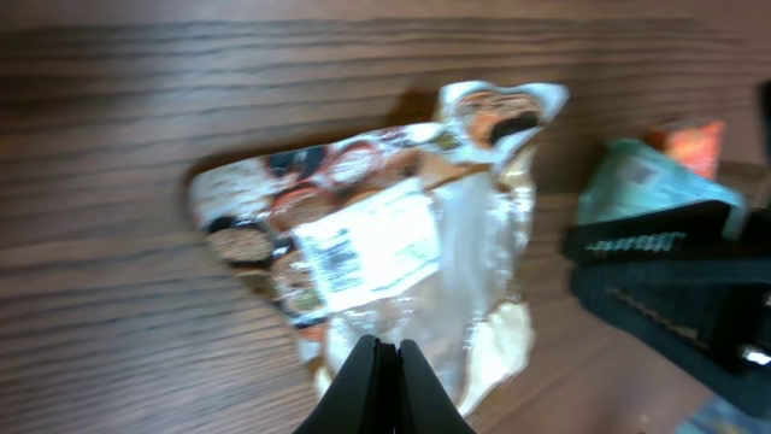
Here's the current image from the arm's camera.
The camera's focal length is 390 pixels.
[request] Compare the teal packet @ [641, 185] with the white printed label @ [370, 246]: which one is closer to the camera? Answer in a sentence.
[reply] The white printed label is closer to the camera.
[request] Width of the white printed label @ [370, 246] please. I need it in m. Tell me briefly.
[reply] Roughly 0.058 m.
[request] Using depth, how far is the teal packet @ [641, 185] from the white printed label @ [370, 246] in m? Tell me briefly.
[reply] approx 0.186 m
